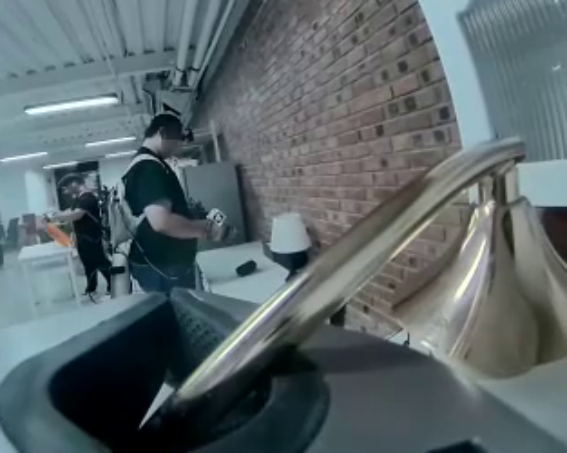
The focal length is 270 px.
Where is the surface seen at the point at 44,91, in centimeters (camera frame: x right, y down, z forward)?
(-254.1, -141.0, 192.3)

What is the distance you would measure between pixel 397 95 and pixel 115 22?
7.663 ft

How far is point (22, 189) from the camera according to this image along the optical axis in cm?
238.5

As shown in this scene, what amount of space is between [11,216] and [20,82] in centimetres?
185.0

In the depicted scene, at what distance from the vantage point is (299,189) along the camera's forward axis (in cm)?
171.5

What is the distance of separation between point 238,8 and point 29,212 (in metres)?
3.459

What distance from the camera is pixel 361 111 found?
1.093 m

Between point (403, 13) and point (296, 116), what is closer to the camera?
point (403, 13)

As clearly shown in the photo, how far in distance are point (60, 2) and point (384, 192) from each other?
243.6 cm

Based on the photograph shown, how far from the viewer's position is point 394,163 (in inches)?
41.08

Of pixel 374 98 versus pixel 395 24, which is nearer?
pixel 395 24

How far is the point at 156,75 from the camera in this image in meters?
2.716

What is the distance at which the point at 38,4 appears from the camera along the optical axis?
96.8 centimetres

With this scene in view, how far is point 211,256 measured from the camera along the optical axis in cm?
223.5

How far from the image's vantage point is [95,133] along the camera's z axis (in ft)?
8.631

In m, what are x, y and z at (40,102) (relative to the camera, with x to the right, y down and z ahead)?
(-2.704, -1.340, 2.028)

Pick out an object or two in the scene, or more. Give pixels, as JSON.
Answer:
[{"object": "stem", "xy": [357, 241]}, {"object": "gold cap", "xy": [497, 292]}]

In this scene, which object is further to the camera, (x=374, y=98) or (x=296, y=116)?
(x=296, y=116)
